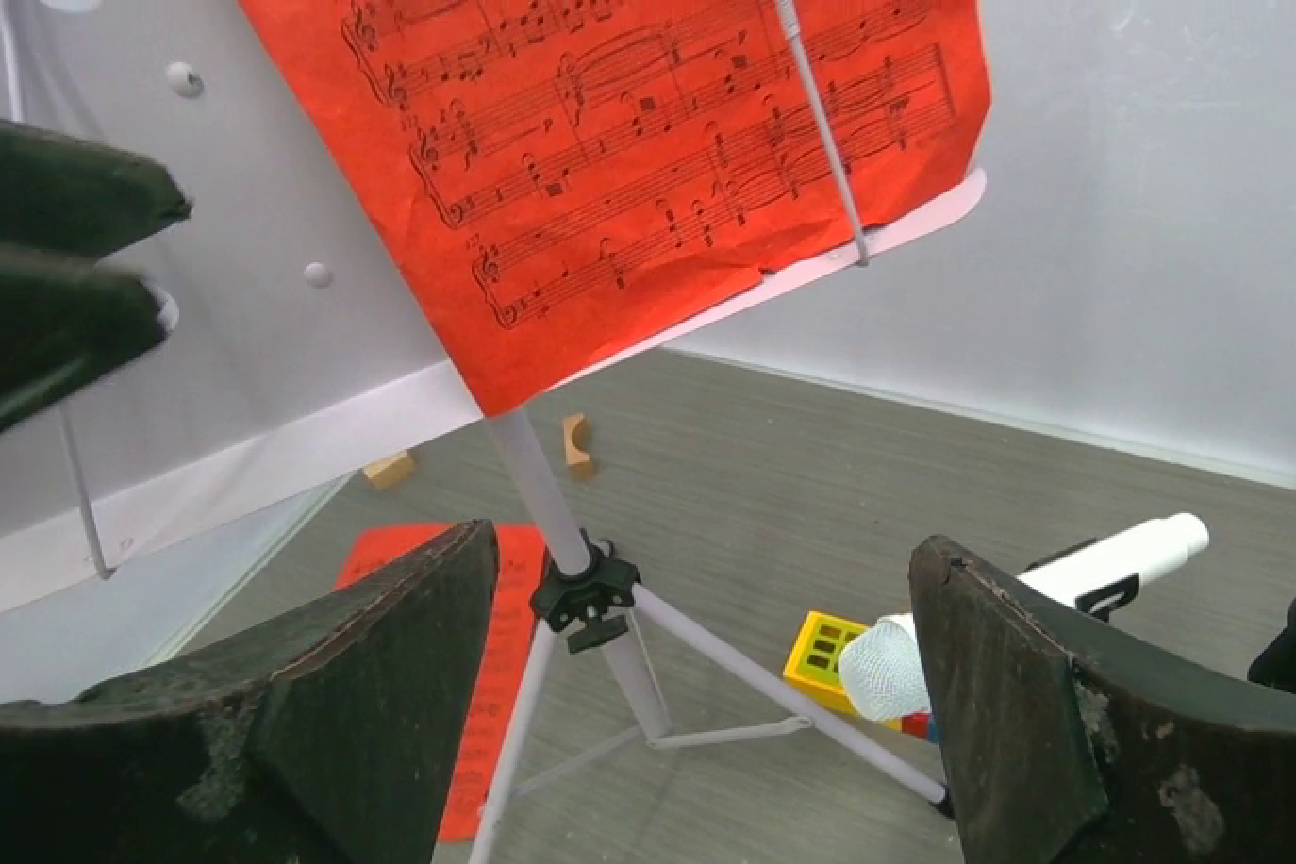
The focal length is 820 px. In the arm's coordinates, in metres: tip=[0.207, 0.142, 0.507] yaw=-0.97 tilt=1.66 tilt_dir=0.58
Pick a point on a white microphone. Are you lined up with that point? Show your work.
White microphone: at (1095, 574)
Spot straight below the gripper: below the picture
Gap right in the picture ≈ 0.164 m
Gap up in the picture ≈ 0.167 m
Picture right, in the arm's axes = (cos(yaw), sin(yaw)) = (cos(-0.97), sin(-0.97)) = (0.565, -0.825)
Picture up, in the arm's axes = (-sin(yaw), cos(yaw)) = (0.825, 0.565)
Move = gap right × picture right + gap up × picture up = 0.164 × (0.565, -0.825) + 0.167 × (0.825, 0.565) = (0.230, -0.041) m
New position = tip + move = (0.207, 0.142) + (0.230, -0.041) = (0.437, 0.101) m
Distance to move = √(0.230² + (-0.041)²) = 0.234 m
Lined up (within 0.02 m)? 0.234 ≥ 0.02, so no
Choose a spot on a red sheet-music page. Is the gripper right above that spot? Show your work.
Red sheet-music page: at (572, 140)
Spot straight below the gripper: below the picture
Gap right in the picture ≈ -0.038 m
Gap up in the picture ≈ 0.151 m
Picture right, in the arm's axes = (cos(yaw), sin(yaw)) = (cos(-0.97), sin(-0.97)) = (0.565, -0.825)
Picture up, in the arm's axes = (-sin(yaw), cos(yaw)) = (0.825, 0.565)
Move = gap right × picture right + gap up × picture up = -0.038 × (0.565, -0.825) + 0.151 × (0.825, 0.565) = (0.103, 0.117) m
New position = tip + move = (0.207, 0.142) + (0.103, 0.117) = (0.310, 0.259) m
Distance to move = √(0.103² + 0.117²) = 0.156 m
Lined up (within 0.02 m)? 0.156 ≥ 0.02, so no
